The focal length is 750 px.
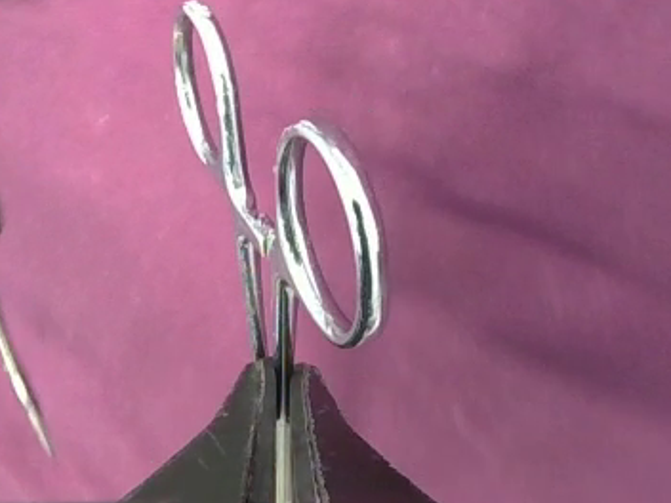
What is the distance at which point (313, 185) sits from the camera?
0.170 meters

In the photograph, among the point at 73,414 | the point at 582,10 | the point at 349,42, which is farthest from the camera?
the point at 73,414

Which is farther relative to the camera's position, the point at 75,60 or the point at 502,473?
the point at 75,60

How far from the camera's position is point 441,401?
0.175 metres

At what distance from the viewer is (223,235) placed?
7.56 inches

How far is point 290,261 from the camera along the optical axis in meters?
0.139

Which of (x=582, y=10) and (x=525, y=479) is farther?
(x=525, y=479)

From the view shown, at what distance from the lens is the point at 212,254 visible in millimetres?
198

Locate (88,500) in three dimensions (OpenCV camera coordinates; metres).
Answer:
(-0.103, 0.104, 0.302)

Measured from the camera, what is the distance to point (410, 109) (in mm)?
150

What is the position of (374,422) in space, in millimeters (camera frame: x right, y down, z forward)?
(10, 44, 190)

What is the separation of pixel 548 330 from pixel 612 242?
0.024 m

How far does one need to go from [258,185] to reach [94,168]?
6.1 centimetres

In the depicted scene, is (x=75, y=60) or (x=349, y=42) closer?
(x=349, y=42)

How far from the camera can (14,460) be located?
32.5cm

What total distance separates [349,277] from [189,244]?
0.051 meters

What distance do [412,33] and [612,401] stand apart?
3.22 inches

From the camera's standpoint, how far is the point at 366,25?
14.7 cm

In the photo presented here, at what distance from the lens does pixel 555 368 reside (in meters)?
0.155

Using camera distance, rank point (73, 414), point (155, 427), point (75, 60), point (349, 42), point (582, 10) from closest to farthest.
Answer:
point (582, 10)
point (349, 42)
point (75, 60)
point (155, 427)
point (73, 414)

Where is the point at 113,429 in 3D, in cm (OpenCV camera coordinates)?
(-8.1, 6.5, 26.5)

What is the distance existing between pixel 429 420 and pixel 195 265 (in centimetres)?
7.5

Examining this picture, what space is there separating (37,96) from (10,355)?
0.394ft
